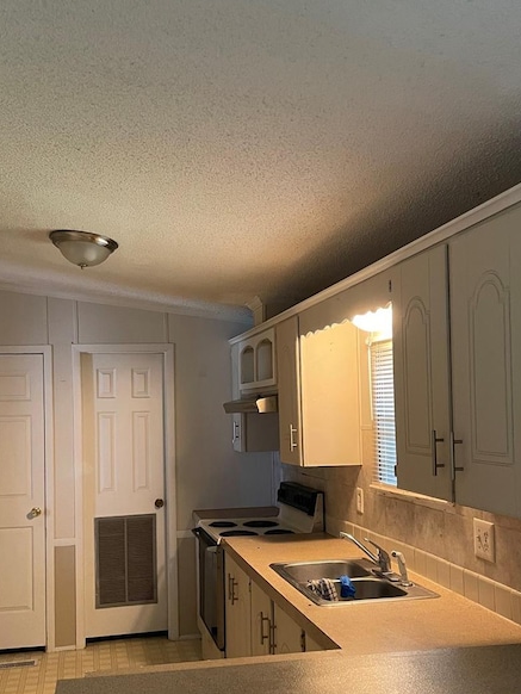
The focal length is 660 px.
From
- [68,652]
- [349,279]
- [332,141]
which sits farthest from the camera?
[68,652]

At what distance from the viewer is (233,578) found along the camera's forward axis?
129 inches

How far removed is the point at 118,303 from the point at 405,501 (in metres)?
2.62

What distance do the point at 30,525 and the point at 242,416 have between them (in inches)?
63.9

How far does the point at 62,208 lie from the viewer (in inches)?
99.8

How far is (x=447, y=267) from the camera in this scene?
74.2 inches

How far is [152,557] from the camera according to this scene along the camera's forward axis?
4.52m

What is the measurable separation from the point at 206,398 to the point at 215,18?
359 centimetres

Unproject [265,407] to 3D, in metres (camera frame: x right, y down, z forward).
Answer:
(0.02, 0.34, 3.66)

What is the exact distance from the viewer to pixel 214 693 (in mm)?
1269

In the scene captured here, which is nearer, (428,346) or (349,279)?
(428,346)

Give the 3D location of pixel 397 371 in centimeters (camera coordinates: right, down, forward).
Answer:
(45, 8, 219)

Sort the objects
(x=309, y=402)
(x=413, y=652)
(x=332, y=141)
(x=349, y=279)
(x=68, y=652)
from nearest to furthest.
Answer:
(x=413, y=652) → (x=332, y=141) → (x=349, y=279) → (x=309, y=402) → (x=68, y=652)

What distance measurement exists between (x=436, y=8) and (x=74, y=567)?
13.3 feet

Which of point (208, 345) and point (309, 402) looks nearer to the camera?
point (309, 402)

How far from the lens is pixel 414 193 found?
216cm

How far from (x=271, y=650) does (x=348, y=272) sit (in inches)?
70.4

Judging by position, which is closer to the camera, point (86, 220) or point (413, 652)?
point (413, 652)

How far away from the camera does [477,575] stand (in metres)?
2.22

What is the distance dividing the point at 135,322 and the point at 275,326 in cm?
141

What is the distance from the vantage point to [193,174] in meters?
2.11

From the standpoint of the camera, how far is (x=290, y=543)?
3.30 metres

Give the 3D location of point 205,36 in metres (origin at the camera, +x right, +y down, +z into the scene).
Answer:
(-0.11, -0.59, 1.32)
